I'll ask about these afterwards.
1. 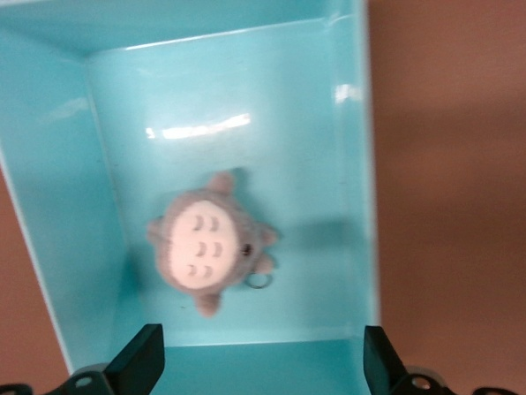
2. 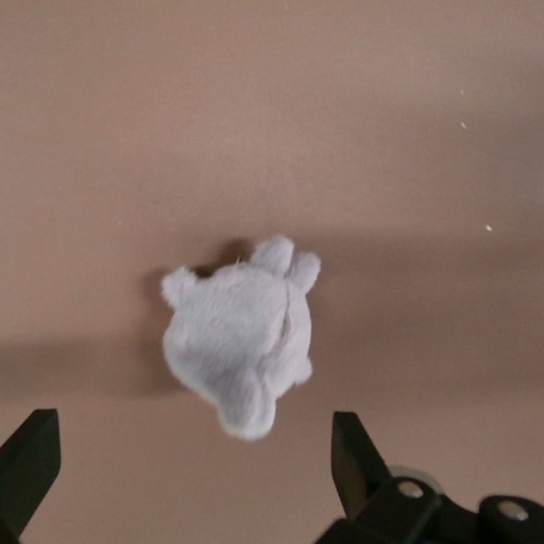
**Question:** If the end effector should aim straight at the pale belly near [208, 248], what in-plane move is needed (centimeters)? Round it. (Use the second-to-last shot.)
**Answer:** 5 centimetres left and 3 centimetres up

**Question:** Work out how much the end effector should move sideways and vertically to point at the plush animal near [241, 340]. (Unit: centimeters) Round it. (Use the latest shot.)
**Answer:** 2 centimetres right and 1 centimetre up

